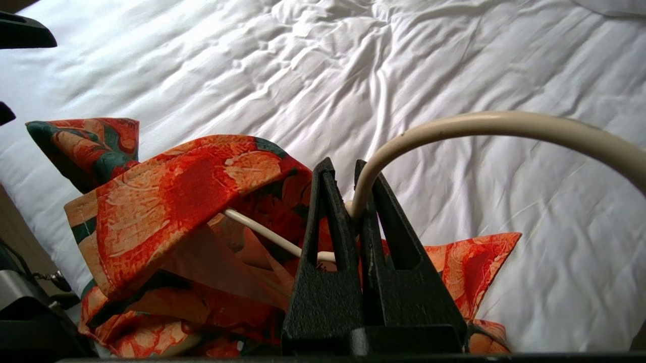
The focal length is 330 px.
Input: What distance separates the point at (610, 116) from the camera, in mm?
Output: 575 millimeters.
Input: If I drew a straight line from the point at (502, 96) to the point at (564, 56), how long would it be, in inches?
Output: 6.9 inches.
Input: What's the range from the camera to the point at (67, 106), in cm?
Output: 56.7 centimeters.
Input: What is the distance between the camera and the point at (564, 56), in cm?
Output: 62.5 centimeters.
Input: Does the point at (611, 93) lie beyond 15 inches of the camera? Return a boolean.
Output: True
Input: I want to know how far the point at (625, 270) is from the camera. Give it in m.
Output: 0.480 meters.
